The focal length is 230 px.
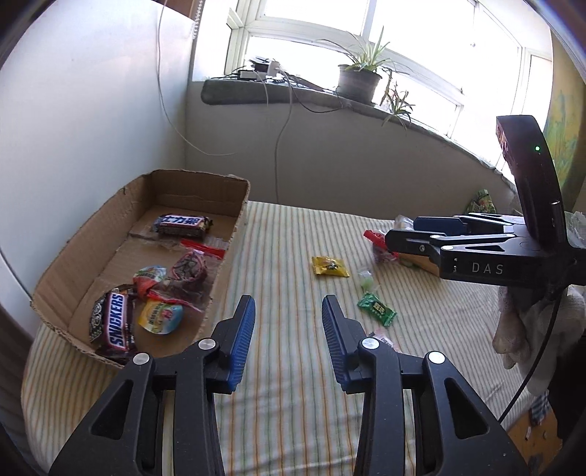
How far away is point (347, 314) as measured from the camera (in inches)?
9.23

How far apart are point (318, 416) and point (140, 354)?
150 millimetres

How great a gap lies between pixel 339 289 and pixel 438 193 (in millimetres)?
795

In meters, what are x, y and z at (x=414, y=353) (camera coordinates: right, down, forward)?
(0.140, 0.122, 0.200)

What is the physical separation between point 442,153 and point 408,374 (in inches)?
34.64

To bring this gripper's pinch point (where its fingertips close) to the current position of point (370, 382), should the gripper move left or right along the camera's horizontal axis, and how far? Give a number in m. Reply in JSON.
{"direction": "right", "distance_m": 0.029}

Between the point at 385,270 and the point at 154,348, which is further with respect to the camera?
the point at 385,270

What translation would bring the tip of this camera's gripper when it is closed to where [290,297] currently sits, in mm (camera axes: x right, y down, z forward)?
(2, 24, 109)

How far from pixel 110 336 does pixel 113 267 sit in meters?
0.11

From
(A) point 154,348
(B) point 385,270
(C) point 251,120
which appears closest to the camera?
(A) point 154,348

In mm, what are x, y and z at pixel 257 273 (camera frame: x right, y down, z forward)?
(-36, 35, 256)

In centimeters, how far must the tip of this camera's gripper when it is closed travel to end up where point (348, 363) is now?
6.3

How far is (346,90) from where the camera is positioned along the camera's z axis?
568 millimetres

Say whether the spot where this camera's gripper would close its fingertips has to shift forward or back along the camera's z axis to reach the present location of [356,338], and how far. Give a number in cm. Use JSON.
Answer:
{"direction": "back", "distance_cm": 4.8}

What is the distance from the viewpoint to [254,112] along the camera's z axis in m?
0.56

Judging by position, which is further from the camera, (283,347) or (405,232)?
(283,347)

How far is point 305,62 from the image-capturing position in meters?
1.04

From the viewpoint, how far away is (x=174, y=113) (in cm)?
46.8

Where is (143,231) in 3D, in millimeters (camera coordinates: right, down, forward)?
(-198, -16, 260)

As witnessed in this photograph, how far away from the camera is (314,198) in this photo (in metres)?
0.75

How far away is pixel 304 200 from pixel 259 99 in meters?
0.36

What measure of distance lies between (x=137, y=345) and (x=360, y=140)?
2.366 ft

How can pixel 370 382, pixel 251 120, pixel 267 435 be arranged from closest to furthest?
pixel 370 382 < pixel 267 435 < pixel 251 120

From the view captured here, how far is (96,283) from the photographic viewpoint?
0.18 meters

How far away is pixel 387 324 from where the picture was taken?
22.9 cm

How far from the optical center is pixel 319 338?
0.21m
